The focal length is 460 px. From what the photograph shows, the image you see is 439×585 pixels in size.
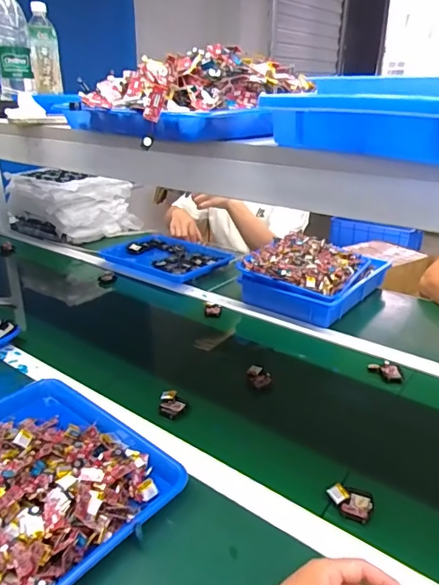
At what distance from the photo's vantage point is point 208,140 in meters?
0.42

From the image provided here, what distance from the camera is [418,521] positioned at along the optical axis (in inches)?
47.55

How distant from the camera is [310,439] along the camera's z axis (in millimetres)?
1398

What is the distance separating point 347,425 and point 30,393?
3.141 feet

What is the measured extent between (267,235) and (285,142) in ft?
2.69

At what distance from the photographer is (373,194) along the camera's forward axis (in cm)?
38.2

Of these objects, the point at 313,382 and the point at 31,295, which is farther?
the point at 31,295

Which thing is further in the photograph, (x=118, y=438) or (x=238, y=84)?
(x=118, y=438)

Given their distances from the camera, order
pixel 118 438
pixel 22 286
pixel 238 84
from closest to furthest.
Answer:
1. pixel 238 84
2. pixel 118 438
3. pixel 22 286

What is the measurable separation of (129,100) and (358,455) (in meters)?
1.21

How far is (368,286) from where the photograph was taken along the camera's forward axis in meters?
1.05

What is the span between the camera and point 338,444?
1364mm

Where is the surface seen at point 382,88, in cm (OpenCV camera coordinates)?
(12.2, -15.3, 34.5)

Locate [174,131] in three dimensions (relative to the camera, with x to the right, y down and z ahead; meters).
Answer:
(-0.040, -0.145, 0.412)

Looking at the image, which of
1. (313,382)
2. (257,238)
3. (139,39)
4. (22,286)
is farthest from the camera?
(139,39)

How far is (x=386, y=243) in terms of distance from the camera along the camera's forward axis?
8.823 feet

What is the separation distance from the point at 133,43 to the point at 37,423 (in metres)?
2.19

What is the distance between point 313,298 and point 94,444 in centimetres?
52.9

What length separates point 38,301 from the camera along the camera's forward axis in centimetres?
174.4

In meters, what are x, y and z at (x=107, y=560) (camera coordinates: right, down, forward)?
(-0.115, 0.275, 0.471)

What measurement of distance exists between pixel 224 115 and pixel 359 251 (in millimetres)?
2406

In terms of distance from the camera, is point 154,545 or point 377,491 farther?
point 377,491

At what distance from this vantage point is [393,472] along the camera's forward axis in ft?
4.17
